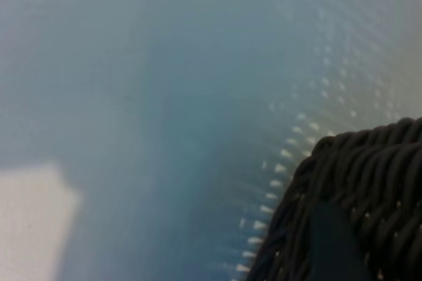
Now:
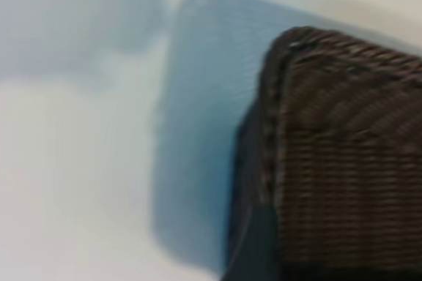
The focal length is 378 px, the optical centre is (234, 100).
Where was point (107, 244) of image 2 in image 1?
out of view
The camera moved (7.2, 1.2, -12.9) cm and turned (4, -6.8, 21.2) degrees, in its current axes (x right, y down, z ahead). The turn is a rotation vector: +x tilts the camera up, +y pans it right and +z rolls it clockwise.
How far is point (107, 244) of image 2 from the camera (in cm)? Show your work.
In image 1: out of view, so can't triangulate
Depth: about 25.9 cm
